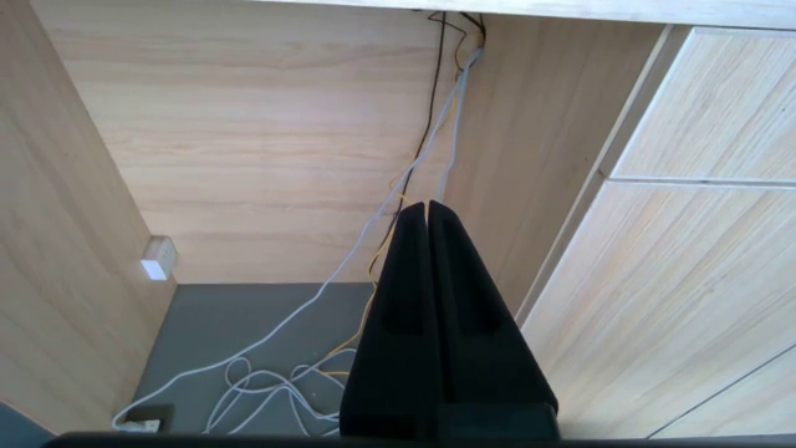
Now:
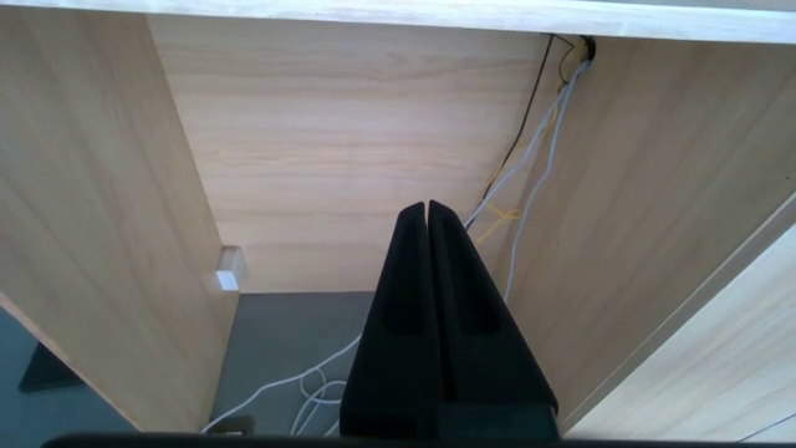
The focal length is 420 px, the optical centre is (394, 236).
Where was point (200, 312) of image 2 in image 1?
[116, 300]
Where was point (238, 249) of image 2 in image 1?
[166, 239]
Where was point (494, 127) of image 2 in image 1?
[404, 117]
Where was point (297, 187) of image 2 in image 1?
[216, 177]
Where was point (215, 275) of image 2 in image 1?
[140, 265]
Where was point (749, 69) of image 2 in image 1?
[567, 49]
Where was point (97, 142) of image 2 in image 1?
out of view
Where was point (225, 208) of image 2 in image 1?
[148, 197]
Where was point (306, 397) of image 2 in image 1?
[228, 386]
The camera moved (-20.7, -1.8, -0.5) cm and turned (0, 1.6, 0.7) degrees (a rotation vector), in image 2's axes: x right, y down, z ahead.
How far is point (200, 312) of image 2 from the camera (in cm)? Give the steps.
In image 1: (116, 300)
Lens distortion: small
Corrected for the turn = (116, 300) rotated by (0, -1.6, -0.7) degrees = (100, 305)
Parallax in x = 100 - 200 = -100 px
Pixels from centre = 100 - 394 = -294 px
Depth = (focal length × move right - pixels from centre × move ahead) / parallax = (420 × (-20.7) - (-294) × (-0.5)) / (-100) = (-8694 - 147) / (-100) = -8841 / (-100) = 88.4 cm
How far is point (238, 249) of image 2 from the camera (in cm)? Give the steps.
In image 1: (166, 239)
Lens distortion: small
Corrected for the turn = (166, 239) rotated by (0, -1.6, -0.7) degrees = (151, 242)
Parallax in x = 151 - 238 = -87 px
Pixels from centre = 151 - 394 = -243 px
Depth = (focal length × move right - pixels from centre × move ahead) / parallax = (420 × (-20.7) - (-243) × (-0.5)) / (-87) = (-8694 - 121.5) / (-87) = -8815.5 / (-87) = 101.3 cm
